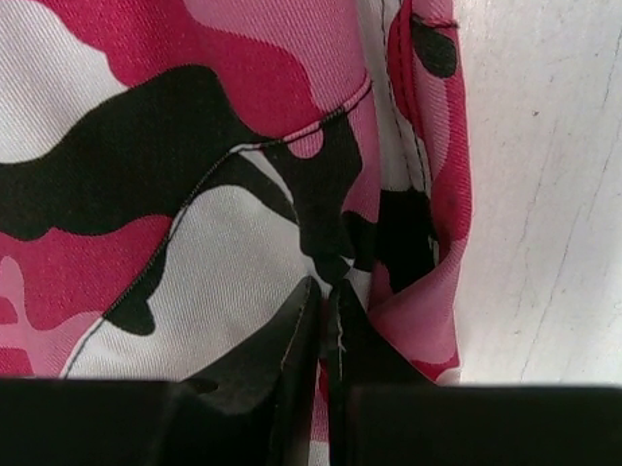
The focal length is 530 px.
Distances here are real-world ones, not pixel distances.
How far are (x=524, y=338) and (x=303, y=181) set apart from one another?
91 mm

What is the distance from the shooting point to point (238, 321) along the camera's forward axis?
0.149 m

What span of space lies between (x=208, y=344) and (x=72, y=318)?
37mm

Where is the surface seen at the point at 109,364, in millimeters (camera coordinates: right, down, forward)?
(-57, 37, 154)

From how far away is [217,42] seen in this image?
0.366 ft

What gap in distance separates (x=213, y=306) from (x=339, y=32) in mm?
79

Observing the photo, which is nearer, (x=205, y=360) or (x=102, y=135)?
(x=102, y=135)

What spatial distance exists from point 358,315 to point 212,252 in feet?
0.159

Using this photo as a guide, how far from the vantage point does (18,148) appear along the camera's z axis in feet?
0.404

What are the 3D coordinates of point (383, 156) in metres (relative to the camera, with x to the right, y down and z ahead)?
(0.018, -0.019, 0.131)

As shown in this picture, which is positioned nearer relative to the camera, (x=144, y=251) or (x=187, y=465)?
(x=187, y=465)

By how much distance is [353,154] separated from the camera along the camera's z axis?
12.2cm

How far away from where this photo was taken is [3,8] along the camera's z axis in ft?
0.362

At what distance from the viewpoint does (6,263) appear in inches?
5.49

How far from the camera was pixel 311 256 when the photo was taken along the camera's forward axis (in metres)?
0.137

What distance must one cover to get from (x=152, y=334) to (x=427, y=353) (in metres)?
0.078

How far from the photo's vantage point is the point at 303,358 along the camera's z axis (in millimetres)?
87

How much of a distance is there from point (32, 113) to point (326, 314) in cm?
7.8

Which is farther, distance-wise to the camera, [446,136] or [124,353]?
[124,353]

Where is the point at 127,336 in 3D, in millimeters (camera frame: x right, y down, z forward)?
(-51, 29, 150)

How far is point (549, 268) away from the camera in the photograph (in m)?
0.148

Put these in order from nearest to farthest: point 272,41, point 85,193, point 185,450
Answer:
point 185,450
point 272,41
point 85,193

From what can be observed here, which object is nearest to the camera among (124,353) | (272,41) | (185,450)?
(185,450)
